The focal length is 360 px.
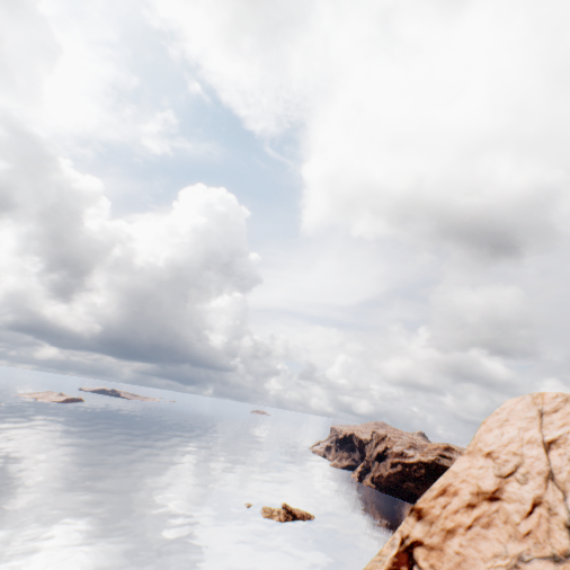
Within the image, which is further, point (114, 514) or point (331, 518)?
point (331, 518)

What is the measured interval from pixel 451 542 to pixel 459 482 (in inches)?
264

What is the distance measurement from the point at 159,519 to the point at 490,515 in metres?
48.1

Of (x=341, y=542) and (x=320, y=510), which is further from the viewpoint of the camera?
(x=320, y=510)

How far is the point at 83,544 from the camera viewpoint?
150ft

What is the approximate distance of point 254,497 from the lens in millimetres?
75173

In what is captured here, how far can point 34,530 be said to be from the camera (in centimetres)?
4778

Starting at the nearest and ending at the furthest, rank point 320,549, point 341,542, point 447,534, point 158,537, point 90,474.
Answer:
point 447,534 < point 158,537 < point 320,549 < point 341,542 < point 90,474

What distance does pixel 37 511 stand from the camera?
53355 mm

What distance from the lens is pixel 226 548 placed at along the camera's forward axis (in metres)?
50.2

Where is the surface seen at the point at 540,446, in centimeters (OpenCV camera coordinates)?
(2845, 1818, 3809)

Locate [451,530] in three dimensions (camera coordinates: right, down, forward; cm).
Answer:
(1947, 2877, 4000)

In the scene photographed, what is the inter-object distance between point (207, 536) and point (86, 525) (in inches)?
676

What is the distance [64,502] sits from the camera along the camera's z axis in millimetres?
58095

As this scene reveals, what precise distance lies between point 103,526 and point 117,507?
8.08 meters

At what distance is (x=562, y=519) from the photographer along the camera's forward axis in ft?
104

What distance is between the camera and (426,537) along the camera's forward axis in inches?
1638

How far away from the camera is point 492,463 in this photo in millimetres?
41739

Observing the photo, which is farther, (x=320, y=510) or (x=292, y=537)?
(x=320, y=510)

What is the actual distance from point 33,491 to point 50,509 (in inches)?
359

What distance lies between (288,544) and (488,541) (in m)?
30.7

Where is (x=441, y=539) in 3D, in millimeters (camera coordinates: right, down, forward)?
(18341, 29903, 40124)

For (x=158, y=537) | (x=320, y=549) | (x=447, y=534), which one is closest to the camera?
(x=447, y=534)
